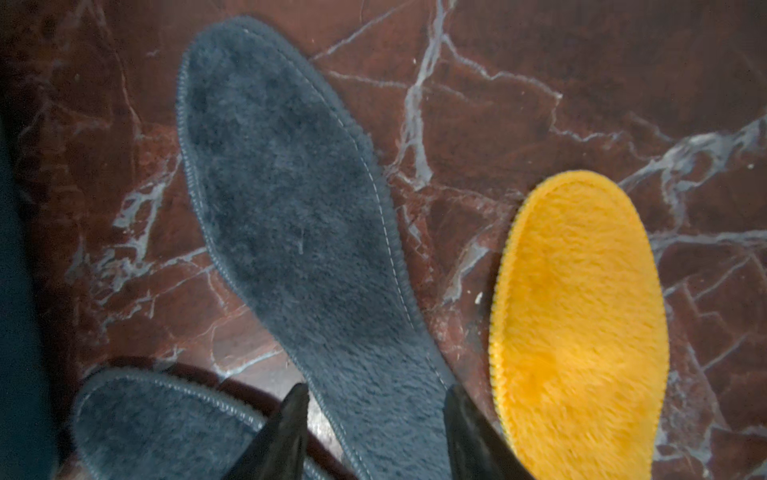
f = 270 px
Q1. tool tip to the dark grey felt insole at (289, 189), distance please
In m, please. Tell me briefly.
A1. Estimated at 0.084 meters.

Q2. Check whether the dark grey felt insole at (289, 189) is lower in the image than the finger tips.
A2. No.

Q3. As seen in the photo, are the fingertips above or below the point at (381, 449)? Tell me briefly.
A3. The fingertips appear above the point at (381, 449) in the photo.

